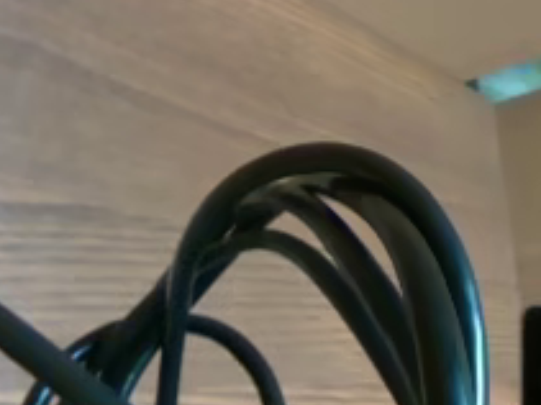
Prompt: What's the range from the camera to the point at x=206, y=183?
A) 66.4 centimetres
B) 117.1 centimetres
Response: A

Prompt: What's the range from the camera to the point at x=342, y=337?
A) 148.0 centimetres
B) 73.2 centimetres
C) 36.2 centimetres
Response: B

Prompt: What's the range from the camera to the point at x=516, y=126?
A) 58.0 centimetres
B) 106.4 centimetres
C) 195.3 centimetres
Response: B

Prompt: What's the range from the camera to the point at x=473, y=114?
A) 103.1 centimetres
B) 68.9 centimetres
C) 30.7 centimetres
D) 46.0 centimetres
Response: A

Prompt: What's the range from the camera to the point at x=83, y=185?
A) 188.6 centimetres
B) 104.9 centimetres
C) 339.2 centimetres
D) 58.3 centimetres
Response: D

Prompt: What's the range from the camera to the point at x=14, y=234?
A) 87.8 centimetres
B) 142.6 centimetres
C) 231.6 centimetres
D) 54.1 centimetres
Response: D

